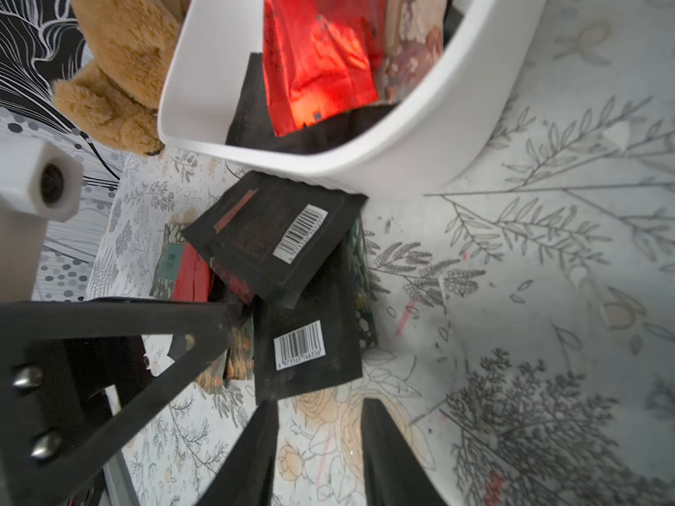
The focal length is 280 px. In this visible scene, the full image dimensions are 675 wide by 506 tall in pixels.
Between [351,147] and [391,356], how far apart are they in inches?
3.57

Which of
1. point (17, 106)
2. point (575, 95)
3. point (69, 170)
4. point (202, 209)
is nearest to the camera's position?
point (575, 95)

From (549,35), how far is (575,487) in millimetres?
153

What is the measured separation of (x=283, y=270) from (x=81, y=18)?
0.356 metres

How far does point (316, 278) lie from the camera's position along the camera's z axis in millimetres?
148

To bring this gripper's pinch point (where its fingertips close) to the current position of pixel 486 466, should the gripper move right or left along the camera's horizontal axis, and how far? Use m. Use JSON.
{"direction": "right", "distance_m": 0.059}

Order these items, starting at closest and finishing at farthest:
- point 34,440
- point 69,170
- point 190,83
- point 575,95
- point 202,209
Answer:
point 34,440, point 575,95, point 69,170, point 190,83, point 202,209

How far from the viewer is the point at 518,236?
0.372 feet

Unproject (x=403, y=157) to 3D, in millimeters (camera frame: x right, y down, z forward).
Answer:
(20, -28, 91)

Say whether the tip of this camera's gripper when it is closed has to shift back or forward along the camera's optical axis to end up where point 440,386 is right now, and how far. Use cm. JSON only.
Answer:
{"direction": "forward", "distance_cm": 2.4}

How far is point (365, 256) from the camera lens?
0.497ft

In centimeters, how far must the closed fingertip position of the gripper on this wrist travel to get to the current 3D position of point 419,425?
4.9

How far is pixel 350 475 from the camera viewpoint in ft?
0.433

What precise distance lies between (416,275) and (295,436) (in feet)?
0.346

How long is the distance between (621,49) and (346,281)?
12.9 cm

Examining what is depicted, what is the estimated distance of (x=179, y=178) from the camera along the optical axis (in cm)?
33.1

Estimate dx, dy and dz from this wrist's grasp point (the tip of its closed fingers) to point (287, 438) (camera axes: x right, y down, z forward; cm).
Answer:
(-2.3, 4.6, 6.2)

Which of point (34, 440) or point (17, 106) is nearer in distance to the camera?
point (34, 440)

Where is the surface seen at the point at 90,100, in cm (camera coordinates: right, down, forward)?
(-28.8, -16.6, 31.1)

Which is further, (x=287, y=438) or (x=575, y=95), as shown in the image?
(x=287, y=438)

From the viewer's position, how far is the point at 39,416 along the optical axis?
3.35 inches

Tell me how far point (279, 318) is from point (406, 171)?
100mm

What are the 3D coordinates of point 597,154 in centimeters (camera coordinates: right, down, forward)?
(9.0, -3.2, 10.4)

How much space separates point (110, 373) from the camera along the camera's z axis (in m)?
0.145

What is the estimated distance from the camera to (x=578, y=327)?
0.099 meters

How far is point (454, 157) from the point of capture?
10.7cm

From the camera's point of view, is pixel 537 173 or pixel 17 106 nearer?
pixel 537 173
